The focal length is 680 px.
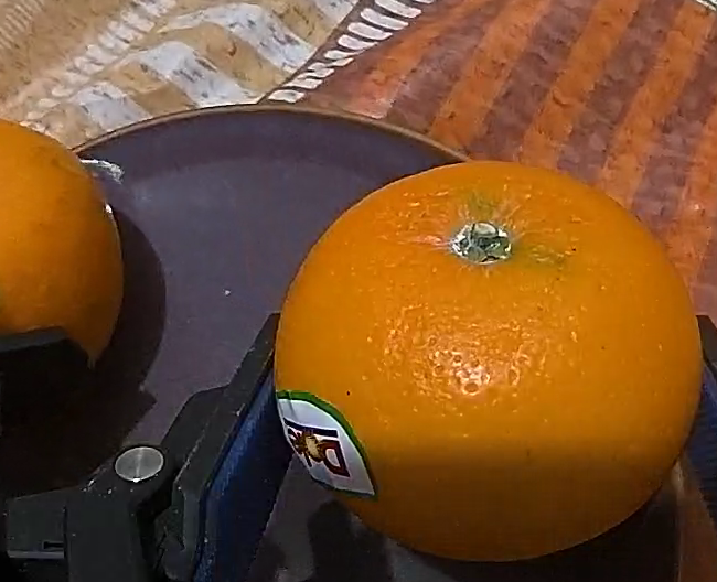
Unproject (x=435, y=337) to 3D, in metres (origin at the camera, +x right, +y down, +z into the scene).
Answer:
(0.009, 0.005, 0.079)

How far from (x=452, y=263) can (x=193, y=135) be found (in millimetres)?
111

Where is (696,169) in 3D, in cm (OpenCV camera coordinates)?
(9.5, -3.2, 17.3)

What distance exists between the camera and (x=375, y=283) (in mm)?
87

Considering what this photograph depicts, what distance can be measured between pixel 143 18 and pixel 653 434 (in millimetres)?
233

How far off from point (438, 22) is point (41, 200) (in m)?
0.128

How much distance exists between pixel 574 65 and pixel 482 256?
0.119 meters

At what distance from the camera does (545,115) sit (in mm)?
180

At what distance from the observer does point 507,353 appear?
0.076 meters

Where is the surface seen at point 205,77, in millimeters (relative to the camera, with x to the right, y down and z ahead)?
(-49, -63, 199)

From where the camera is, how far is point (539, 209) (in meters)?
0.088

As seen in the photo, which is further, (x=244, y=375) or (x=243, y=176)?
(x=243, y=176)

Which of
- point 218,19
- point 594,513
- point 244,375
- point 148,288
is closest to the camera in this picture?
point 594,513

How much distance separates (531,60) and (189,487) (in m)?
0.149

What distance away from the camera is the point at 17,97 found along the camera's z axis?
0.226m

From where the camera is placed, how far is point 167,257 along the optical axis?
16.3 cm

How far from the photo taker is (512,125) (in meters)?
0.180

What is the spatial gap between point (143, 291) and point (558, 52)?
129mm

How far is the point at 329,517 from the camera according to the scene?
0.130 m

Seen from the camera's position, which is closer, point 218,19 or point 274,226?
point 274,226

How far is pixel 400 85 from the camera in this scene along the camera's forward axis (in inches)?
7.11

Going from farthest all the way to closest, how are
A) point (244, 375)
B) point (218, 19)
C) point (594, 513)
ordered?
point (218, 19)
point (244, 375)
point (594, 513)

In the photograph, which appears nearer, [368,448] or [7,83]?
[368,448]
